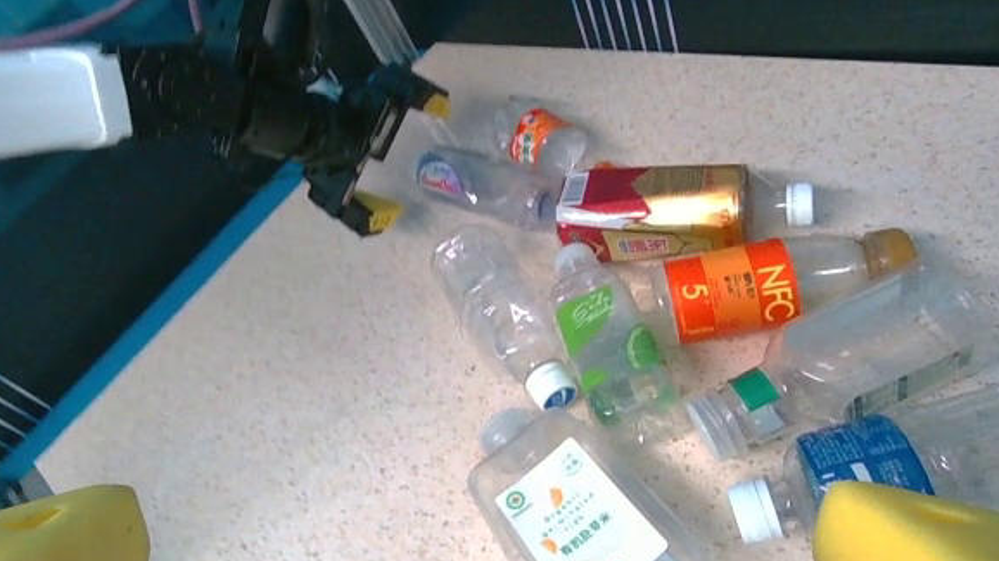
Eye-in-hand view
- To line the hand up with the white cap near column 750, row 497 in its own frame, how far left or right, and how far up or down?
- Right: 14.5cm, then down: 19.0cm.
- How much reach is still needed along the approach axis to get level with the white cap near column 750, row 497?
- 19.3cm.
